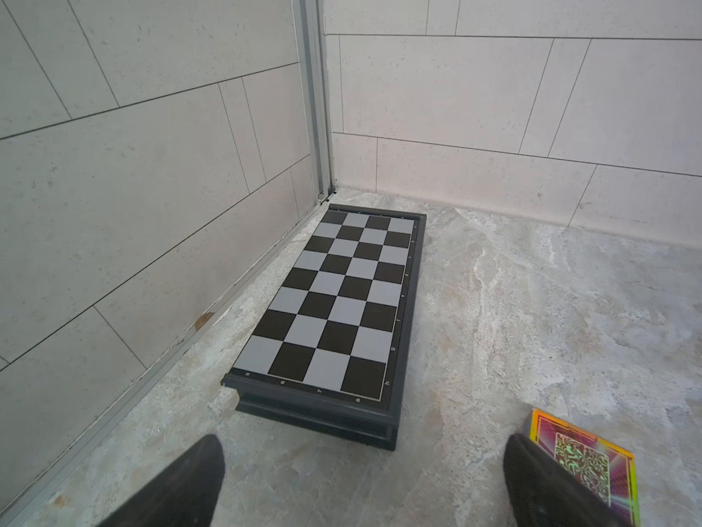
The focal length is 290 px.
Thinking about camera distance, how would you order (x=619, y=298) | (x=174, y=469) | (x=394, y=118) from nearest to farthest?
(x=174, y=469)
(x=619, y=298)
(x=394, y=118)

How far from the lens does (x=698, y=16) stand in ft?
0.86

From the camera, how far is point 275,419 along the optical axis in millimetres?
218

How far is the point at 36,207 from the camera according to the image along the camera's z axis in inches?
8.65

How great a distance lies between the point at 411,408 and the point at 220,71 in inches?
14.17

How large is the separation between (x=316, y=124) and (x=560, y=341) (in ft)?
1.40

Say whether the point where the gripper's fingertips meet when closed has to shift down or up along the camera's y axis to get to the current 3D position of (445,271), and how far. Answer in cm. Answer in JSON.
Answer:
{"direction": "up", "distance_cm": 4.3}

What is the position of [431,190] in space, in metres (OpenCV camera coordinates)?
(0.133, -0.111, 0.472)

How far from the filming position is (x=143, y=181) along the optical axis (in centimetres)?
27.9

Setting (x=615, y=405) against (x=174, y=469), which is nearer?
(x=174, y=469)

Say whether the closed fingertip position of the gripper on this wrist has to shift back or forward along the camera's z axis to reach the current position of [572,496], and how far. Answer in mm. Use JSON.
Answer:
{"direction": "back", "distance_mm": 31}

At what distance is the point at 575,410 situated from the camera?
0.677 feet

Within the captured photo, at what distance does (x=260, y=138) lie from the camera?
15.60 inches

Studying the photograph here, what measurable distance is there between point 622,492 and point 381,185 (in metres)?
0.45

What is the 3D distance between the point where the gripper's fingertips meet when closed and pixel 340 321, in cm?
14.6

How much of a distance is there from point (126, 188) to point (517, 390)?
36.0 cm

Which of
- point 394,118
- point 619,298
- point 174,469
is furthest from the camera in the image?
point 394,118

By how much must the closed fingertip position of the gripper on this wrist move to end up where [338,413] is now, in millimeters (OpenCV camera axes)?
(-14, 36, 90)

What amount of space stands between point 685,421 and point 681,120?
301mm

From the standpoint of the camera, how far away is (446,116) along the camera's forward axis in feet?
1.33

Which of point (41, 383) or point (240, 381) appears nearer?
point (240, 381)

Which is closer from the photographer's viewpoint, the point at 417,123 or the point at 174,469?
the point at 174,469

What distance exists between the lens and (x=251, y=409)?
225 millimetres

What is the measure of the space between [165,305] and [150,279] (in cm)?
3.3

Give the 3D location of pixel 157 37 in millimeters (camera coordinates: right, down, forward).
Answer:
(-162, -179, 264)

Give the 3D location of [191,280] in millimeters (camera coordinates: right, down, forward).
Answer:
(-178, 18, 343)

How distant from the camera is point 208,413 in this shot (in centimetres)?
22.9
